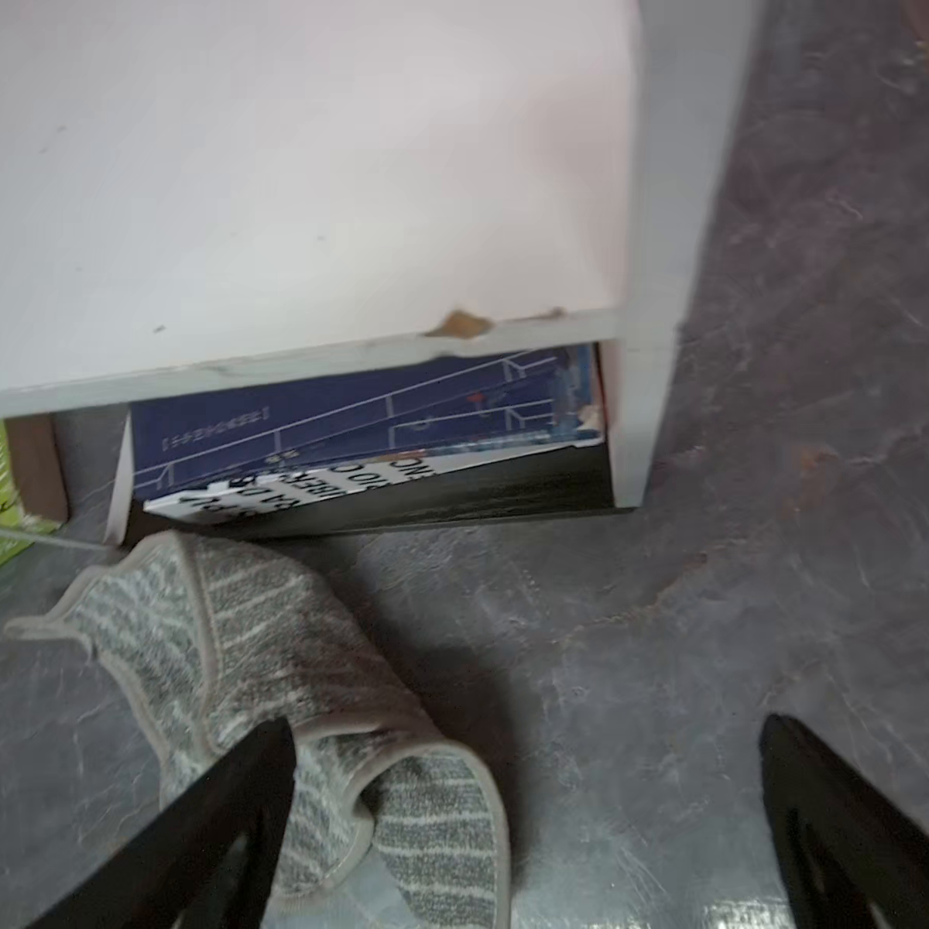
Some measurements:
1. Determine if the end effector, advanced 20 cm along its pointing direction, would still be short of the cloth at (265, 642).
no
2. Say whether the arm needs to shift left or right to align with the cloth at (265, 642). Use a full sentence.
To center on the cloth at (265, 642), the arm must translate left.
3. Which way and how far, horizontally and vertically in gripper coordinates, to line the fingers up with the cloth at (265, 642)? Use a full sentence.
In the tool frame, pointing the fingers straight at the cloth at (265, 642) calls for a shift of 11.2 cm left and 8.2 cm down.
